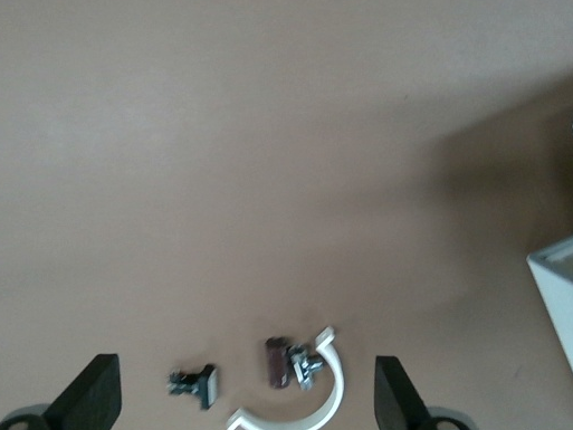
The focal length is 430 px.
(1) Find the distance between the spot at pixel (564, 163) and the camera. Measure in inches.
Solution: 21.1 inches
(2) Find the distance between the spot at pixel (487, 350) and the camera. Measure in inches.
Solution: 23.3 inches
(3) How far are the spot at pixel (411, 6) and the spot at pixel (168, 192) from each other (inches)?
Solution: 14.1 inches
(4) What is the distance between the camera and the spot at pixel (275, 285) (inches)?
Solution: 22.2 inches
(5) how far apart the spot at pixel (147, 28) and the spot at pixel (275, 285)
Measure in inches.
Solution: 13.6 inches
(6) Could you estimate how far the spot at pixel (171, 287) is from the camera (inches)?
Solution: 22.1 inches
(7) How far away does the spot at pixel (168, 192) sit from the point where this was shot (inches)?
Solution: 21.0 inches
